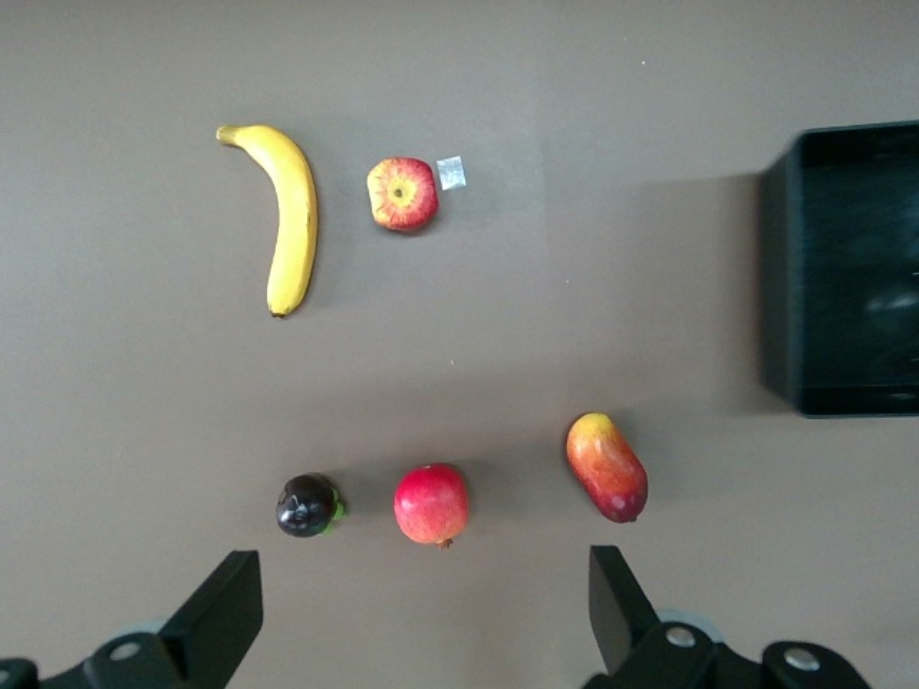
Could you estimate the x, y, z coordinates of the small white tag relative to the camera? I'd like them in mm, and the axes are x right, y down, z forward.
(-12, -179, 556)
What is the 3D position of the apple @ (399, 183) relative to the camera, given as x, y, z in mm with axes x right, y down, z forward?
(-57, -151, 500)
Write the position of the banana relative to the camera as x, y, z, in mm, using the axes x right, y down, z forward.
(-186, -194, 528)
